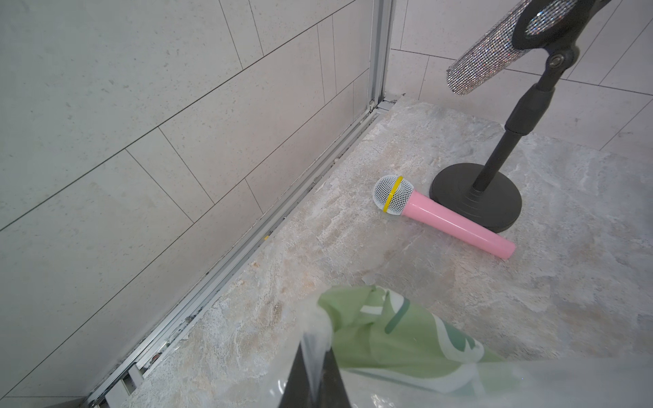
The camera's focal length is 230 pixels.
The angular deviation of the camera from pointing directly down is 37 deg.
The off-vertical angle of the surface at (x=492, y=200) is 84 deg.
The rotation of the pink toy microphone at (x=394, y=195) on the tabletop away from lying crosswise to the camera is 25 deg.
